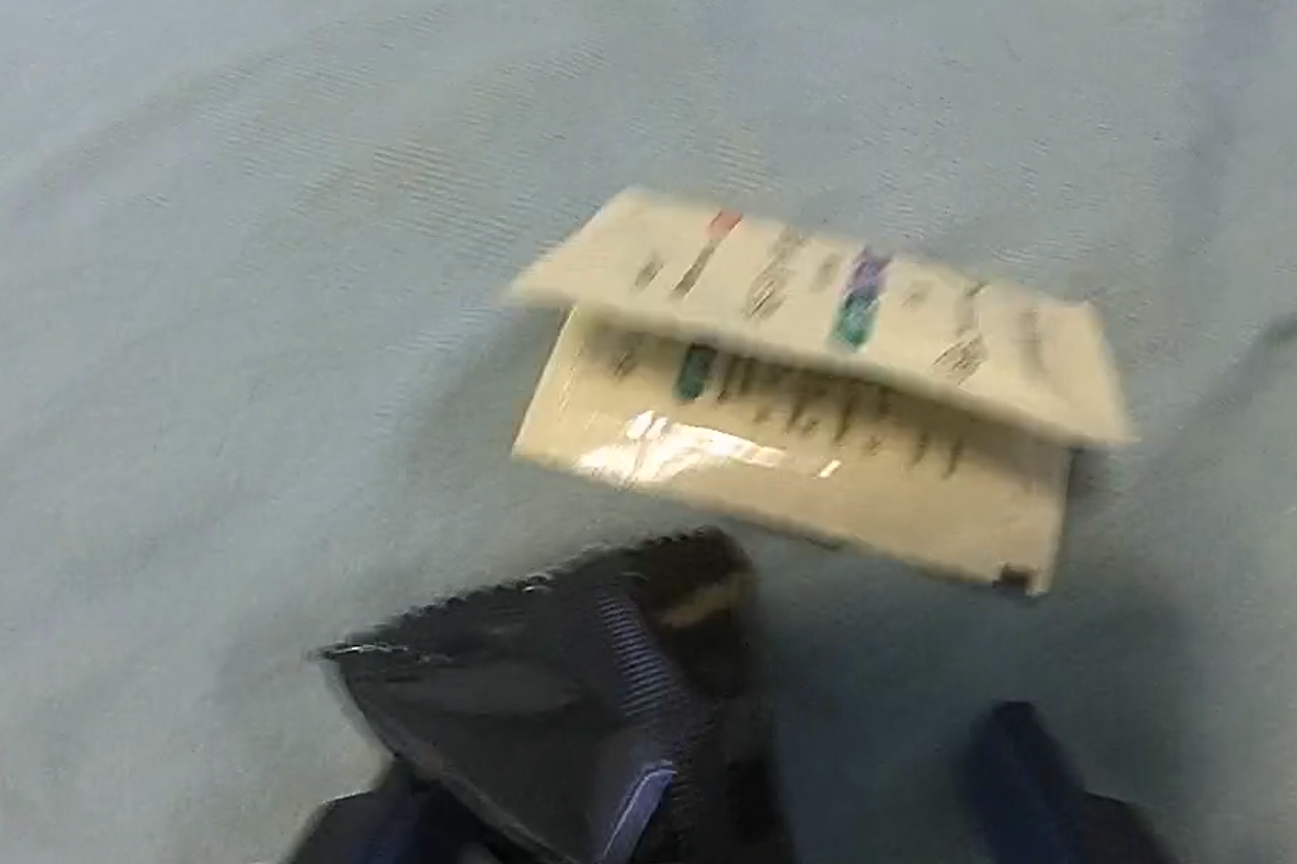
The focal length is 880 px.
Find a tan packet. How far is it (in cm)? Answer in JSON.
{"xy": [784, 445], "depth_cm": 11.3}
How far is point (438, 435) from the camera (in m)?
0.12
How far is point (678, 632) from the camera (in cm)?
9.7
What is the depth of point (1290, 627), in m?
0.11
